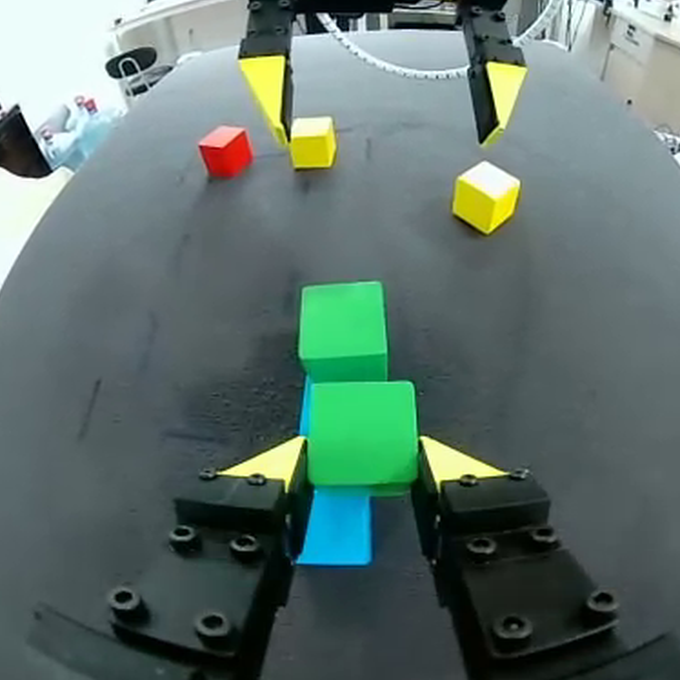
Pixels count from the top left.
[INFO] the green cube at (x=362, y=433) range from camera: 4.2in
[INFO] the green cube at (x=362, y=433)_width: 1.3in
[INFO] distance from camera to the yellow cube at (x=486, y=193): 8.6in
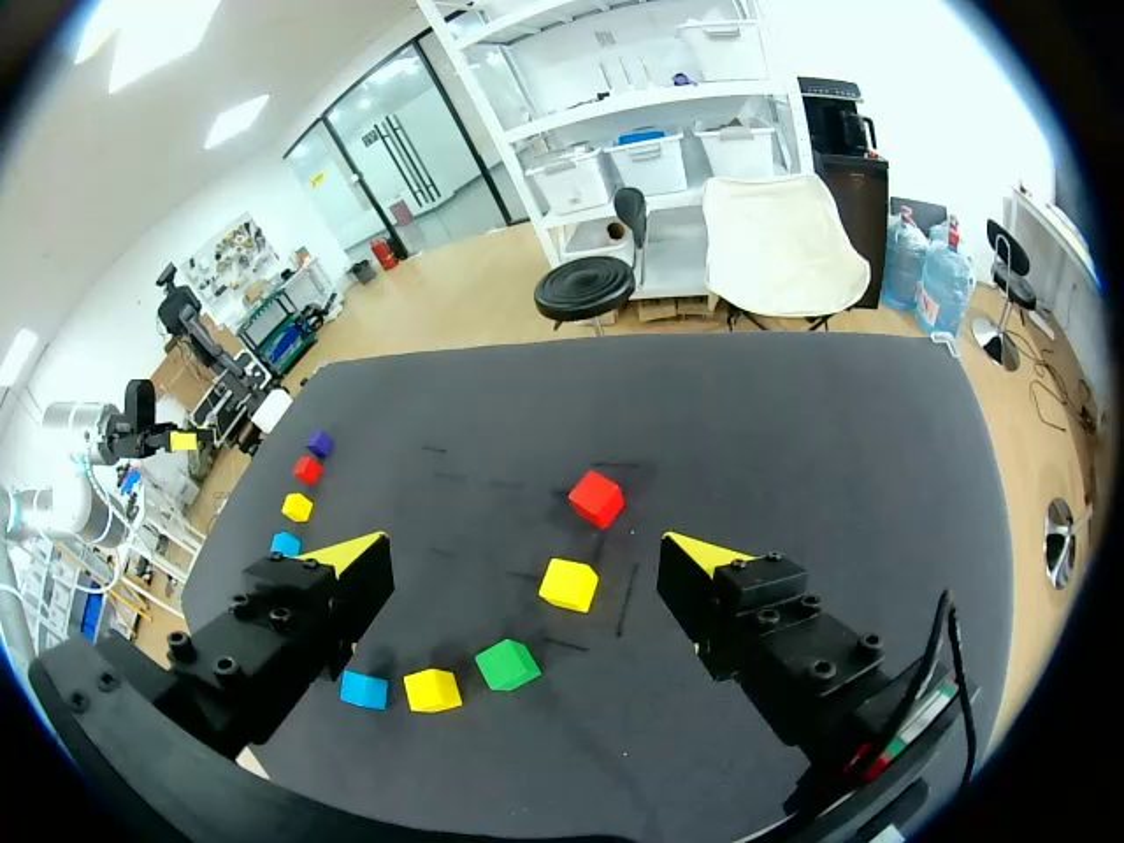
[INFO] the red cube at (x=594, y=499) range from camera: 10.8in
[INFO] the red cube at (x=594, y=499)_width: 1.6in
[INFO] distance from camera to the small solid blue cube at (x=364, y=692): 8.5in
